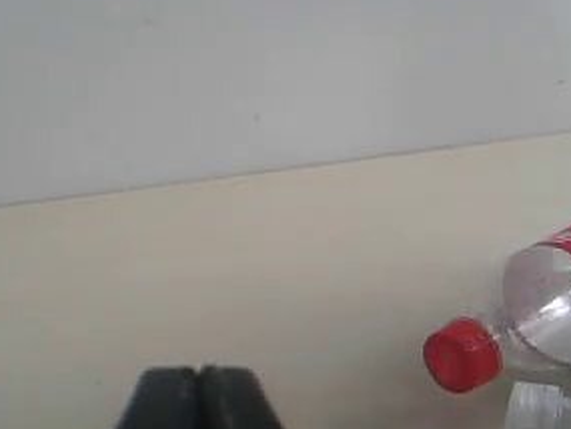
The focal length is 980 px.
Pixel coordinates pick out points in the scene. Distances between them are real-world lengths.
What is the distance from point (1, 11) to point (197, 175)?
0.614ft

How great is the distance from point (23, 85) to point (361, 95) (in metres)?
0.25

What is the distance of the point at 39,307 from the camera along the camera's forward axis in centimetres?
56.6

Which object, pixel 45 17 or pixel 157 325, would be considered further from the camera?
pixel 45 17

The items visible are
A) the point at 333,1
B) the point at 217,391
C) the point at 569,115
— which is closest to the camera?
the point at 217,391

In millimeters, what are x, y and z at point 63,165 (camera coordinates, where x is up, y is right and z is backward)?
(35, -157, -686)

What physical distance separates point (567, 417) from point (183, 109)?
0.35 meters

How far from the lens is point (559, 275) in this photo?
48.8cm

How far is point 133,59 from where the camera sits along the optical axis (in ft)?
2.17

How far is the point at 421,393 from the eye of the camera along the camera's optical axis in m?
0.49

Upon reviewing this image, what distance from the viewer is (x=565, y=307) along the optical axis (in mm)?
484

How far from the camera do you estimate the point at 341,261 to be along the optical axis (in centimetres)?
61.6

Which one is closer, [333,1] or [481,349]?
[481,349]

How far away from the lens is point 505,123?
2.578ft

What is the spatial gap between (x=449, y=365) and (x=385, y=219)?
0.23 m

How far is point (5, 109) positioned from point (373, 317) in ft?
0.94

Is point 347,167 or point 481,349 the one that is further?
point 347,167

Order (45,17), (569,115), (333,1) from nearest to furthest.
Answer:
(45,17) < (333,1) < (569,115)

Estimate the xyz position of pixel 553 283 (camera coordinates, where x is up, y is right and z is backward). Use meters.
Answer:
(-0.033, 0.127, -0.487)

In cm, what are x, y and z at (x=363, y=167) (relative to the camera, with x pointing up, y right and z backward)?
(3.6, 5.8, -74.9)

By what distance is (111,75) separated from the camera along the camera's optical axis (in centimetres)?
66.4

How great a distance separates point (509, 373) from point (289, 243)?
0.18m

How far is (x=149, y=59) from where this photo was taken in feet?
2.19
